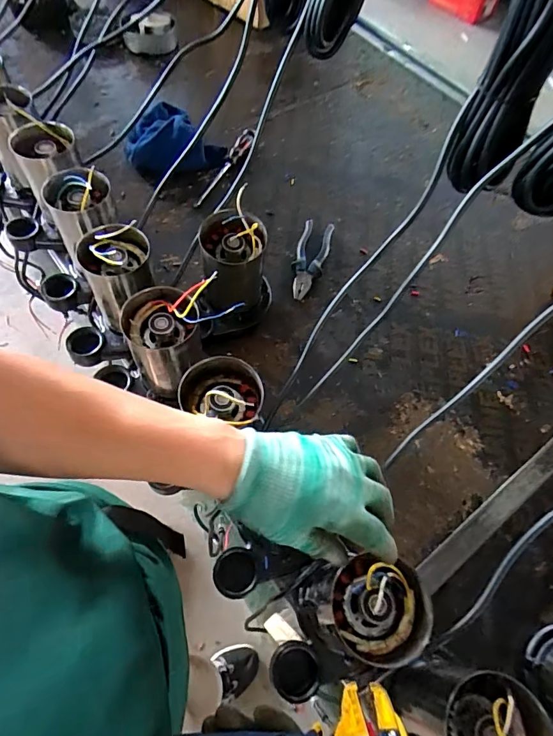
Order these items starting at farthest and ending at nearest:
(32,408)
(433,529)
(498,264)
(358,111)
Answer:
1. (358,111)
2. (498,264)
3. (433,529)
4. (32,408)

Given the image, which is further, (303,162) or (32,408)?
(303,162)

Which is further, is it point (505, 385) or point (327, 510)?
point (505, 385)

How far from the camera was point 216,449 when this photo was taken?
0.330m

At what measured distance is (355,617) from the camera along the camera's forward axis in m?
0.409

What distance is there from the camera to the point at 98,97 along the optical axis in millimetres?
945

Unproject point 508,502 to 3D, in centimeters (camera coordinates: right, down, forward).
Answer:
(32.6, 18.9, 60.2)

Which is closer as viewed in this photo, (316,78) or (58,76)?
(58,76)

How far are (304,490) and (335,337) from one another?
44.6 centimetres

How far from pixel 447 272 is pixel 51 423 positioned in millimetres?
749

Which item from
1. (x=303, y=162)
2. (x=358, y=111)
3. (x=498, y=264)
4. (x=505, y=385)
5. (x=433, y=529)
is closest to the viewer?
(x=433, y=529)

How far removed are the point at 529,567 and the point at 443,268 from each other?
1.732ft

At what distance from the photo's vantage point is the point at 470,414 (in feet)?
2.195

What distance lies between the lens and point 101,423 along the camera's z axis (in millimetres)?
319

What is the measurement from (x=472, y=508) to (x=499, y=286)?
42.4 cm

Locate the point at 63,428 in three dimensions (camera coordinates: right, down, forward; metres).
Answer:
(-0.155, 0.044, 0.312)

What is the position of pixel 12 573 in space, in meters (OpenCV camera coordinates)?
(-0.162, 0.126, 0.263)

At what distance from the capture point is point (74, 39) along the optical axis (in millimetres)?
1021

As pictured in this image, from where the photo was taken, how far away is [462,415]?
2.183 ft

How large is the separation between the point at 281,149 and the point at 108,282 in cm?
60.0

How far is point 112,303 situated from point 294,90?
2.642 ft

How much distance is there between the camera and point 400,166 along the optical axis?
0.960 meters

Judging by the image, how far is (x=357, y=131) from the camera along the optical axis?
3.353ft
